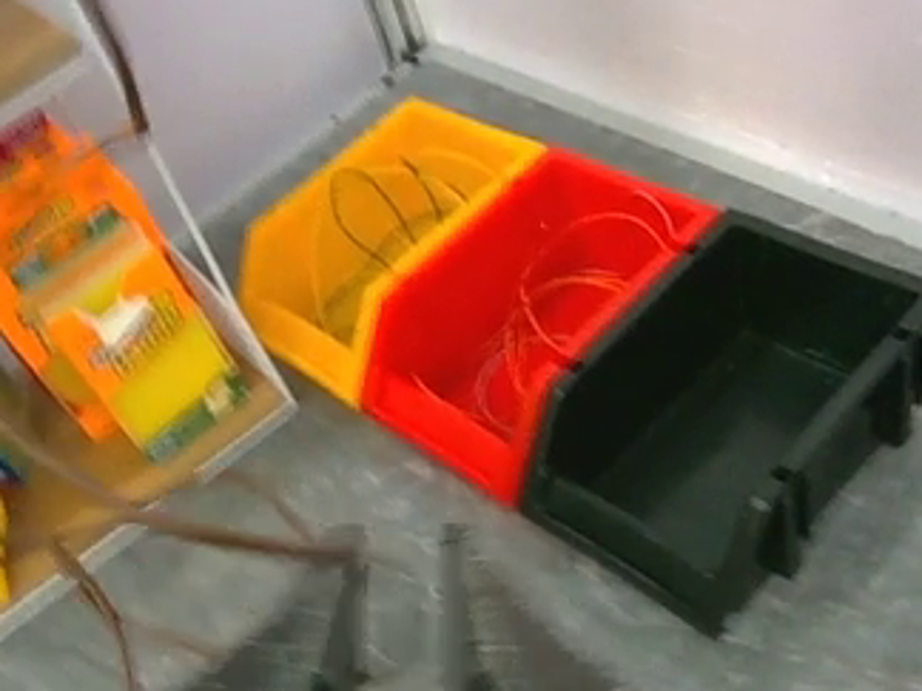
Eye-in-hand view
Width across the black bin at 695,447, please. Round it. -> 13 cm
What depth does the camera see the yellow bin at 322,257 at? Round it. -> 70 cm
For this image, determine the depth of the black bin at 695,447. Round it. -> 57 cm
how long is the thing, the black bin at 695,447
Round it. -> 18 cm
